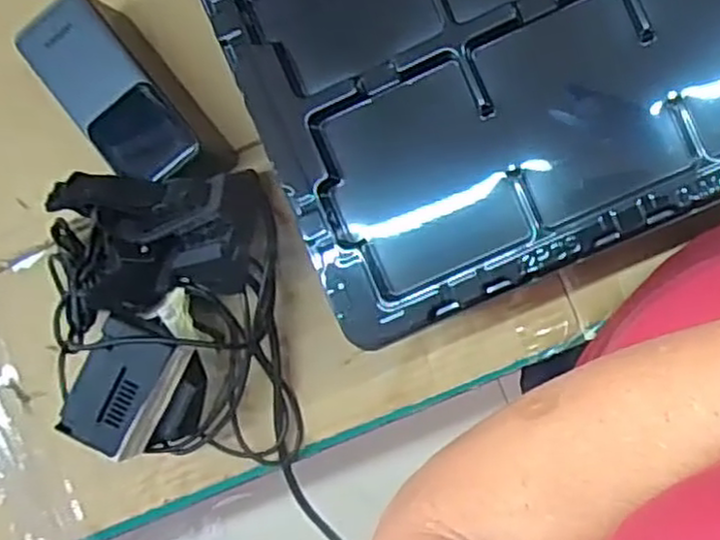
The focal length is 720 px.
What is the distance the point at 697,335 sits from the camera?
208mm

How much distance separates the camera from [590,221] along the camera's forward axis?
0.316 metres

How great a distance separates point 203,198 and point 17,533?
0.985 feet

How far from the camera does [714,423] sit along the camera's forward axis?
0.190 metres

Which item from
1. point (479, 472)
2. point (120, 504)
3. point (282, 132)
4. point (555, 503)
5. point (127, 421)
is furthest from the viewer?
point (120, 504)

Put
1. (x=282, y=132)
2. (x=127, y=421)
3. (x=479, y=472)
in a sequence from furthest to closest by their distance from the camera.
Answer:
(x=127, y=421)
(x=282, y=132)
(x=479, y=472)

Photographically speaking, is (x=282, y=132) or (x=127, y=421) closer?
(x=282, y=132)

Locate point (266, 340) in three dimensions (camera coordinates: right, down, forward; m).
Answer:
(-0.055, 0.045, 0.488)

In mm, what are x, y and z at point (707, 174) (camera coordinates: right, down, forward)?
(156, -43, 296)

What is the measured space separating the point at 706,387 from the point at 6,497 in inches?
20.23

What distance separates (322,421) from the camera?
503 millimetres

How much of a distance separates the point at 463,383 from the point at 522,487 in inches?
10.31

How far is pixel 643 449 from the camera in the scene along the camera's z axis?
198 millimetres

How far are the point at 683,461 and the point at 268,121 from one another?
247mm

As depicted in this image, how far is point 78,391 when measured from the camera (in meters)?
0.471

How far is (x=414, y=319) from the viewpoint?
0.345 meters

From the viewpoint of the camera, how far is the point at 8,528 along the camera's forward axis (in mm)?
589

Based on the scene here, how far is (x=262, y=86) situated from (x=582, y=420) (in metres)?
0.229

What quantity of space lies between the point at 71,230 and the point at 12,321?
0.091 meters

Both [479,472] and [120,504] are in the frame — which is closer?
[479,472]

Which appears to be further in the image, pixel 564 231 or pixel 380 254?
pixel 380 254

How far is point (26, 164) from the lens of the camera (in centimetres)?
54.2

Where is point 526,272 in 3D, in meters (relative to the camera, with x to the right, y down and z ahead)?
(0.079, 0.001, 0.326)
